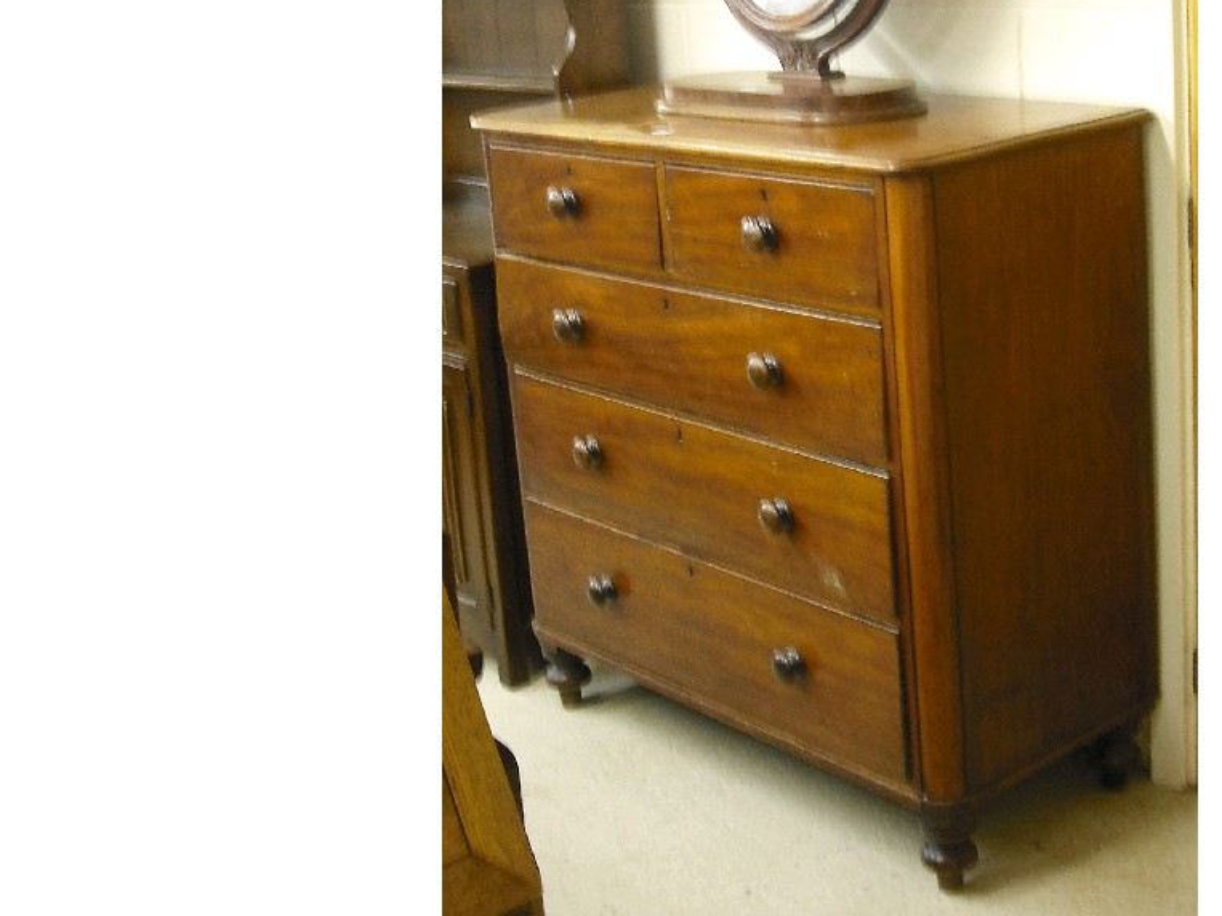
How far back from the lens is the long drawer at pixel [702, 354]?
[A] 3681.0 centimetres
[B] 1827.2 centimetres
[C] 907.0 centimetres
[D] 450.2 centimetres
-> D
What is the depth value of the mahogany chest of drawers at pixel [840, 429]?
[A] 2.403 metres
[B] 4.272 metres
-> B
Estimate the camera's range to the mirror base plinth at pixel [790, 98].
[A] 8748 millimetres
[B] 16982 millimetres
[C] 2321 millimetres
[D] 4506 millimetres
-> D
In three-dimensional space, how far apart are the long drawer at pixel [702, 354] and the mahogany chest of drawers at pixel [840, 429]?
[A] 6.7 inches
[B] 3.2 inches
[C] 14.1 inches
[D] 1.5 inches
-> C
